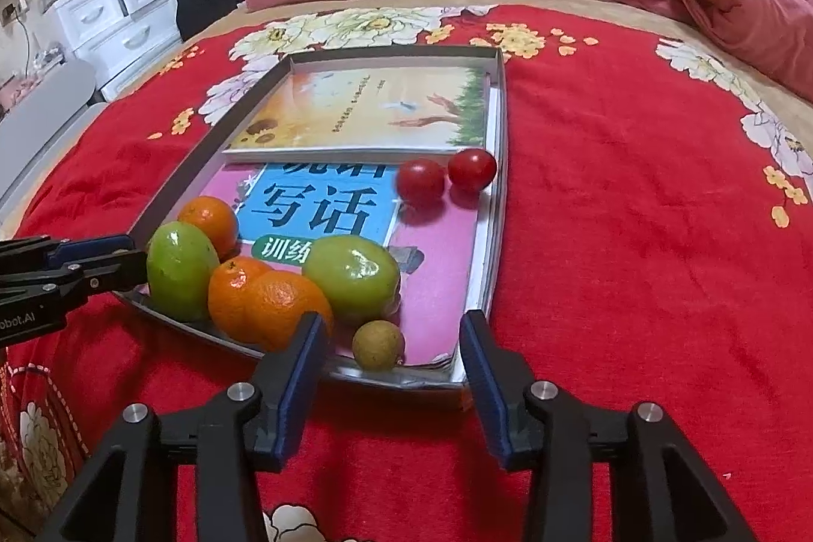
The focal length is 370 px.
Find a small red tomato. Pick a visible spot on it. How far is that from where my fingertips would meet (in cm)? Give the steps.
Where the fingertips would meet: pixel (398, 326), depth ≈ 12.9 cm
Small red tomato: pixel (471, 169), depth ≈ 20.7 cm
Ahead = object depth - fingertip depth = 20.7 - 12.9 = 7.8 cm
Right of the fingertips ≈ 4.2 cm
Down from the fingertips ≈ -6.8 cm
Distance = sqrt(ahead^2 + right^2 + down^2) = sqrt(7.8^2 + 4.2^2 + (-6.8)^2) = 11.2 cm
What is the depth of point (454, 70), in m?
0.320
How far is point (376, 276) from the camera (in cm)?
15.1
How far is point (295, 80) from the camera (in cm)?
35.3
